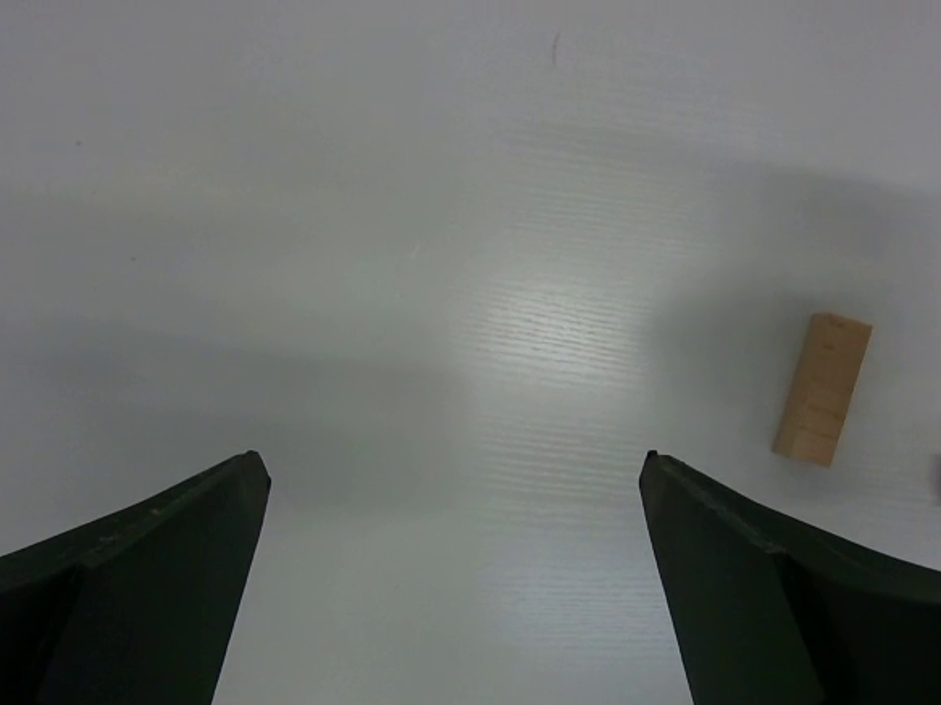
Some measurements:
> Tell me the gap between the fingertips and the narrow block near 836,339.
About 25.1 cm.
